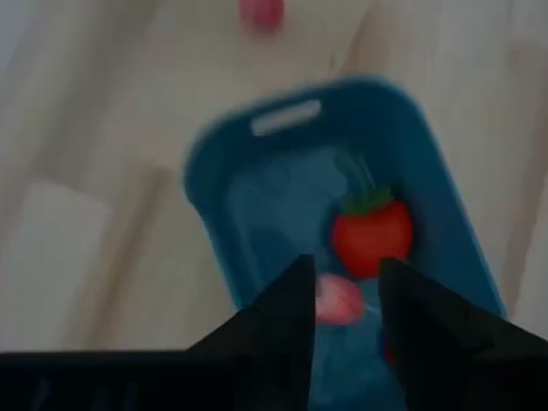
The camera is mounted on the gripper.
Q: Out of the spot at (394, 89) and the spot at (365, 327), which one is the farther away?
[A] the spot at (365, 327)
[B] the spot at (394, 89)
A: [A] the spot at (365, 327)
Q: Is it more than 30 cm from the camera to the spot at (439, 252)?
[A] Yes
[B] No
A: [B] No
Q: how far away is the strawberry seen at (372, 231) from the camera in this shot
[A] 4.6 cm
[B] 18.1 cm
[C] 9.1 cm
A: [B] 18.1 cm
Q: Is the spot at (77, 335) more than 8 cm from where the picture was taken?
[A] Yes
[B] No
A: [A] Yes
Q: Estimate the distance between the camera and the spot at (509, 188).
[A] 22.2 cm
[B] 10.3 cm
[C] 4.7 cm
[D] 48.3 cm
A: [A] 22.2 cm
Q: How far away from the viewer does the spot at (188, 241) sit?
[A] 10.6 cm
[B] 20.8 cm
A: [B] 20.8 cm
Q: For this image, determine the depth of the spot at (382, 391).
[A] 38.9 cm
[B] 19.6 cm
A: [B] 19.6 cm
